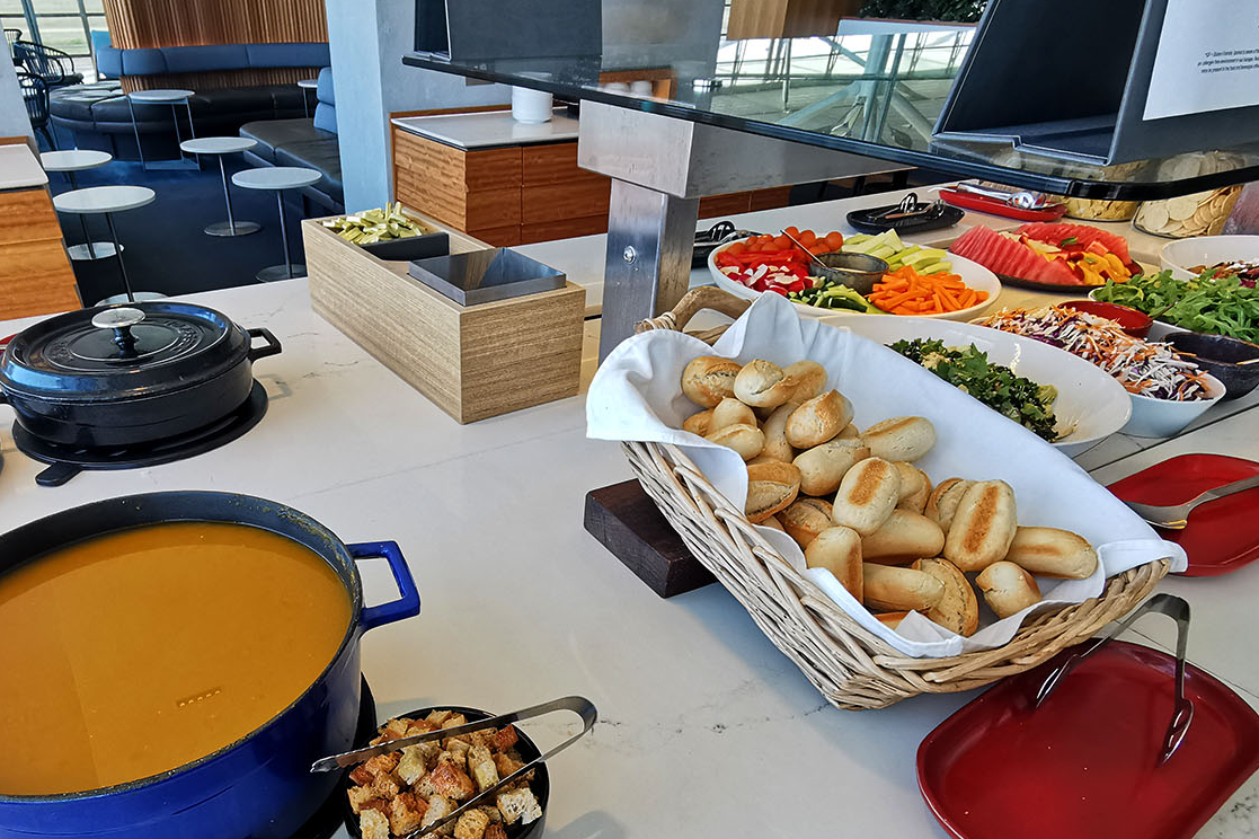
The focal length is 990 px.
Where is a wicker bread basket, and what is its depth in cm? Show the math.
Location: (810, 612)
Opposite edges: (621, 444), (1022, 671)
Apparent span = √((1022 − 621)² + (671 − 444)²) = 461 px
True span ≈ 28.8 cm
Depth = focal length × true span / apparent span = 990 × 28.8 / 461 = 61.8 cm
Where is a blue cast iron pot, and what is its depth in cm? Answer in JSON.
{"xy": [160, 807], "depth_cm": 48.5}
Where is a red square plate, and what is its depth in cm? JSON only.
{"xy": [1089, 771], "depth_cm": 63.0}
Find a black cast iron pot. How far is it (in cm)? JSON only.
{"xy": [125, 372], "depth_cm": 88.5}
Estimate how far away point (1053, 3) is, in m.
0.528
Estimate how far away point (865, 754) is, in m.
0.654
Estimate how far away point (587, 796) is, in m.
0.626
